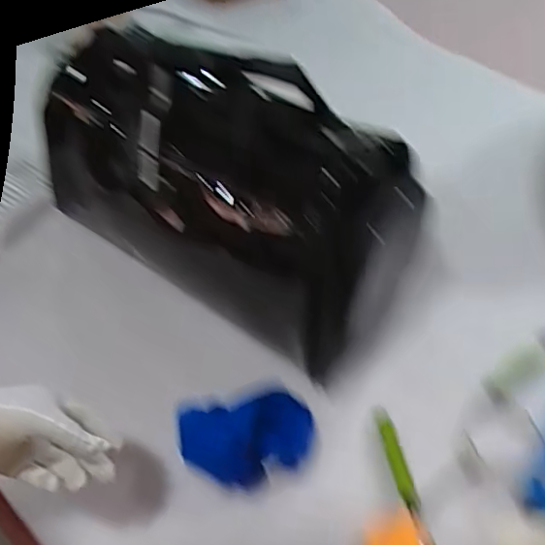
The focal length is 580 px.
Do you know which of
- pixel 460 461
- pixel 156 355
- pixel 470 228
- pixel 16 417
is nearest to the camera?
pixel 16 417

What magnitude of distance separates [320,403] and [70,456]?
300mm

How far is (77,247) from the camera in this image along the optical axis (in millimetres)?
842

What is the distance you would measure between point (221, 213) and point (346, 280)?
16.2cm

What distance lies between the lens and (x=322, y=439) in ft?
2.222

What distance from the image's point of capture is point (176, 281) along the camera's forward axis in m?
0.789

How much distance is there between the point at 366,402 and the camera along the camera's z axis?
2.286ft

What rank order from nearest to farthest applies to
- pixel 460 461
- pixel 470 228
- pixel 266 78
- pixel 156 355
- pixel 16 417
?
pixel 16 417, pixel 266 78, pixel 460 461, pixel 156 355, pixel 470 228

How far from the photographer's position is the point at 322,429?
26.87 inches

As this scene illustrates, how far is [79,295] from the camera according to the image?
0.822 m

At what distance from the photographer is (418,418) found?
678mm

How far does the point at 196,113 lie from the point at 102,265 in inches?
10.93

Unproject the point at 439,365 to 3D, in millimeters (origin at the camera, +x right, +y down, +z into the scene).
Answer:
(210, 116, 732)

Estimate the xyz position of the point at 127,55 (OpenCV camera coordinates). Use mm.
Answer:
(-150, -224, 602)

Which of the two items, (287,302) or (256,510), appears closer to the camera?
(256,510)

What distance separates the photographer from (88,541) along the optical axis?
1.979ft

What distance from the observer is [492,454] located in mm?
633

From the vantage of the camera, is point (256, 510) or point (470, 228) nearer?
point (256, 510)

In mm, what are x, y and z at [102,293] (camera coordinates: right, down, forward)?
(-236, 29, 809)

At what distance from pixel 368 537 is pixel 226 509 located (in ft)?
0.496

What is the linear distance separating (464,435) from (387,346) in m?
0.148

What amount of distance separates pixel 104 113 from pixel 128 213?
0.437 feet

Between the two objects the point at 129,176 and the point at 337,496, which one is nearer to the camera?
the point at 337,496
